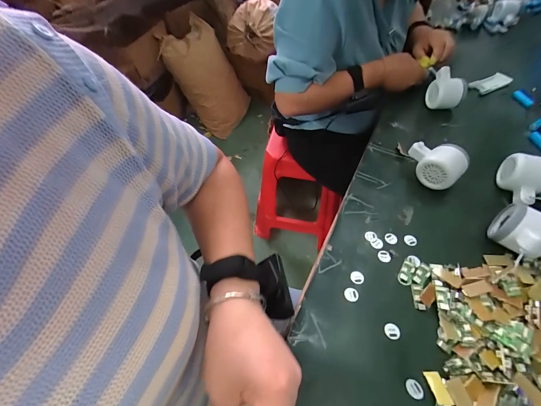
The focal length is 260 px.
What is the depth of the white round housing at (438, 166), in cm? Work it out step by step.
Opposite edges: (408, 156), (468, 156)
Real span ≈ 10.1 cm
Span in pixels = 468 − 408 = 60 px
Distance from the camera = focal length × real span / span in pixels = 260 × 10.1 / 60 = 43.8 cm
